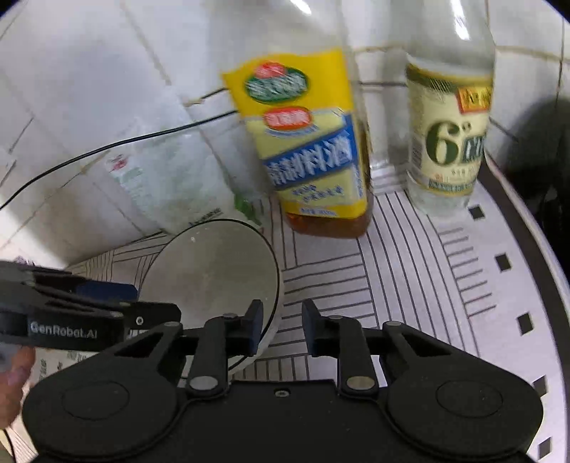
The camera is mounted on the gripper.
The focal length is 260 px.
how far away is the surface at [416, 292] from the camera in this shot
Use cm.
Approximately 18.8 cm
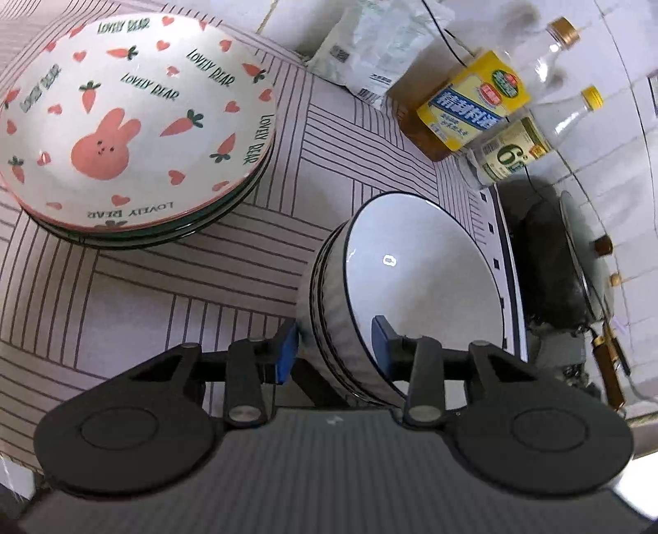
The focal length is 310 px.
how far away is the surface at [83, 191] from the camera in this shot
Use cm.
Approximately 13.2 cm
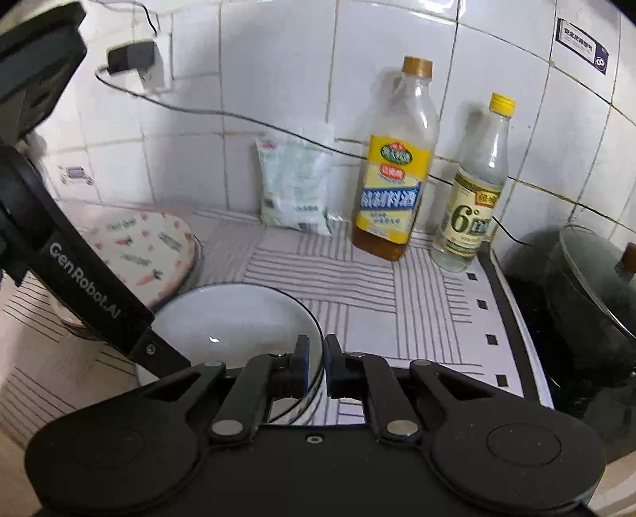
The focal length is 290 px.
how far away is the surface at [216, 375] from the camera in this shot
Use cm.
Approximately 8.2 cm
